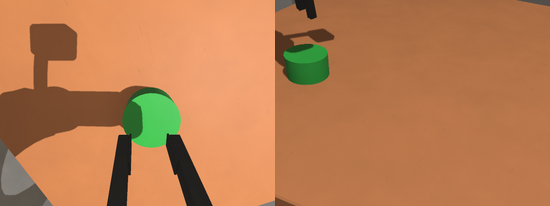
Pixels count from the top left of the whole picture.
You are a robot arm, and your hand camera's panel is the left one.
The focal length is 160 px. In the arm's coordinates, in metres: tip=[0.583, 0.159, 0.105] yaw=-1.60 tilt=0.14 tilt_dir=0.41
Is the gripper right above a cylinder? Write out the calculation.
Cylinder: at (150, 118)
Spot straight below the gripper: (147, 112)
Gap right in the image ≈ 0.004 m
Gap up in the image ≈ -0.006 m
Image right, in the arm's axes = (cos(yaw), sin(yaw)) = (cos(-1.60), sin(-1.60)) = (-0.029, -1.000)
Image up, in the arm's axes = (-sin(yaw), cos(yaw)) = (1.000, -0.029)
Move = gap right × image right + gap up × image up = 0.004 × (-0.029, -1.000) + (-0.006) × (1.000, -0.029) = (-0.006, -0.004) m
New position = tip + move = (0.583, 0.159) + (-0.006, -0.004) = (0.577, 0.155) m
Length of the move = √((-0.006)² + (-0.004)²) = 0.007 m
Lined up (within 0.02 m)? 0.007 < 0.02, so yes
